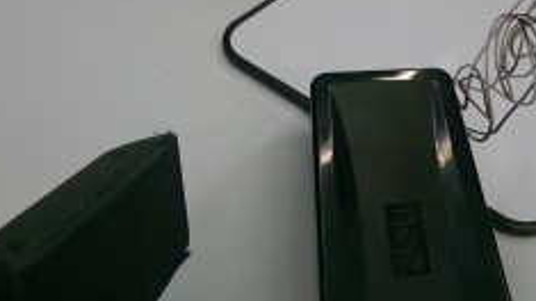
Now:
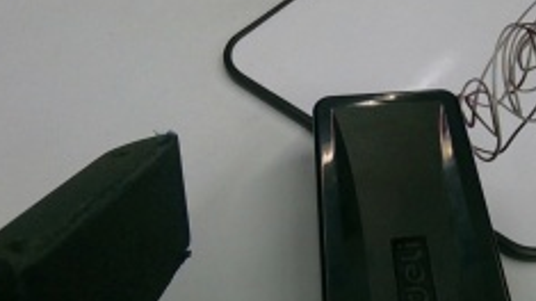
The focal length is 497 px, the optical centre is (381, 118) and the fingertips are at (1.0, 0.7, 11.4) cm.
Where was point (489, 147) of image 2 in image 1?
[481, 128]
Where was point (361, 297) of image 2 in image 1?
[356, 259]
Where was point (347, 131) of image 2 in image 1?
[344, 106]
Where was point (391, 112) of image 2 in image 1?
[386, 88]
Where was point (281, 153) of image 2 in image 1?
[278, 132]
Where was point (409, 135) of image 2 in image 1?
[404, 110]
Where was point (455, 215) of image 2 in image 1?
[448, 187]
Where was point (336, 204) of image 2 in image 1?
[332, 173]
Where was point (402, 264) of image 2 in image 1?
[395, 228]
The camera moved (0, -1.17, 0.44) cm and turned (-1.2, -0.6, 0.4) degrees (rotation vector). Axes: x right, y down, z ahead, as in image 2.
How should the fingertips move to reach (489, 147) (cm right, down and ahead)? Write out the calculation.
In image 1: (481, 128)
Lens distortion: small
With the camera's turn undone = (481, 128) rotated by (1.2, 0.6, -0.4) degrees = (486, 117)
Parallax in y = 117 - 147 = -30 px
Pixels from centre = 117 - 118 = -1 px
Depth = (focal length * move down - pixels from centre * move ahead) / parallax = (497 * (-1.17) - (-1) * 0.44) / (-30) = (-581.49 - (-0.44)) / (-30) = -581.05 / (-30) = 19.4 cm
Right of the camera = (x - centre x) * depth / focal length = (489 - 381) * 19.4 / 497 = 4.2 cm
Down from the camera = (y - centre y) * depth / focal length = (147 - 118) * 19.4 / 497 = 1.1 cm
From the fingertips = (right, down, depth) - fingertips = (4.2, 1.1, 19.4) - (1.0, 0.7, 11.4) = (3.2, 0.4, 8.0) cm
Would the fingertips close on that exact spot? no
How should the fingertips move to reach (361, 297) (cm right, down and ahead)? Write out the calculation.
In image 1: (356, 259)
Lens distortion: small
With the camera's turn undone = (356, 259) rotated by (1.2, 0.6, -0.4) degrees = (362, 248)
Parallax in y = 248 - 297 = -49 px
Pixels from centre = 248 - 118 = 130 px
Depth = (focal length * move down - pixels from centre * move ahead) / parallax = (497 * (-1.17) - 130 * 0.44) / (-49) = (-581.49 - 57.2) / (-49) = -638.69 / (-49) = 13.0 cm
Right of the camera = (x - centre x) * depth / focal length = (361 - 381) * 13.0 / 497 = -0.5 cm
Down from the camera = (y - centre y) * depth / focal length = (297 - 118) * 13.0 / 497 = 4.7 cm
From the fingertips = (right, down, depth) - fingertips = (-0.5, 4.7, 13.0) - (1.0, 0.7, 11.4) = (-1.5, 4.0, 1.6) cm
Would the fingertips close on that exact spot? no
